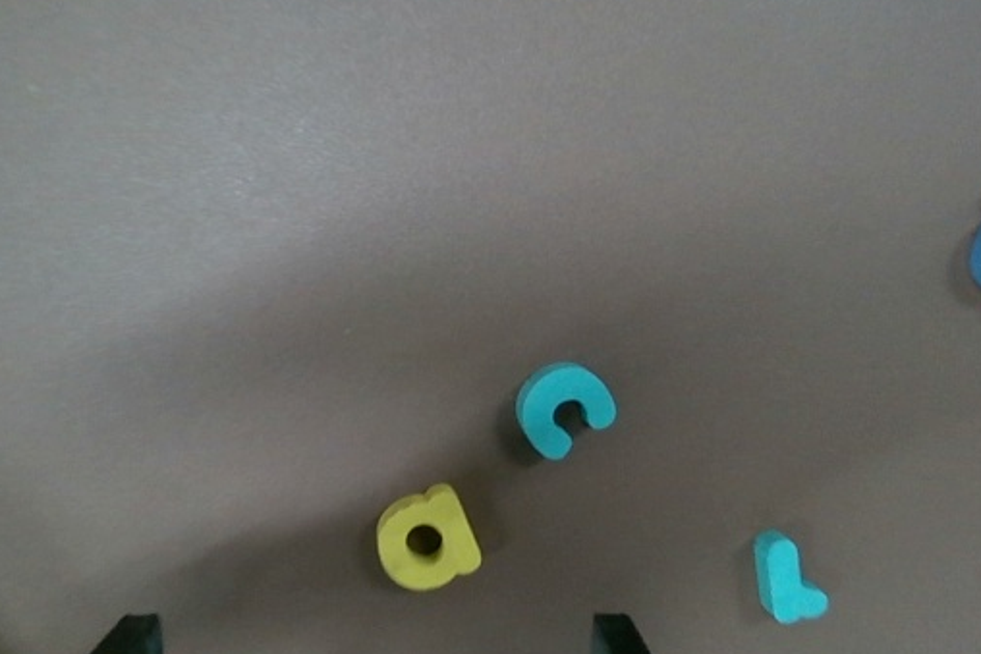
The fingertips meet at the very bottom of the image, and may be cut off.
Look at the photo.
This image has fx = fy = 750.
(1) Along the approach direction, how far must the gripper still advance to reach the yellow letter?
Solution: 40 mm
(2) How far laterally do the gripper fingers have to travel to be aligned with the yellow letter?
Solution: Right by 10 mm
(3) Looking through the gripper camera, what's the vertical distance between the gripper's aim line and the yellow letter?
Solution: Up by 7 mm
